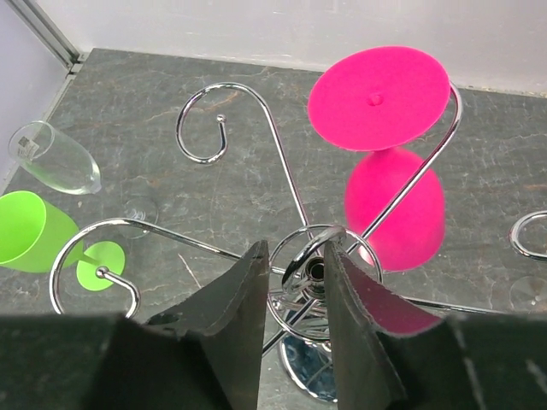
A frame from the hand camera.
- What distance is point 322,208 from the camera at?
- About 21.1 inches from the camera.
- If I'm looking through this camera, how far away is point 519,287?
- The depth is 17.4 inches.
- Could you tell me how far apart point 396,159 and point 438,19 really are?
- Roughly 15.2 inches.
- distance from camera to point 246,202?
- Point 246,202 sits about 22.2 inches away.
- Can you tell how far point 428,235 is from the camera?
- I'd estimate 10.8 inches.
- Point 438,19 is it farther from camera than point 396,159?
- Yes
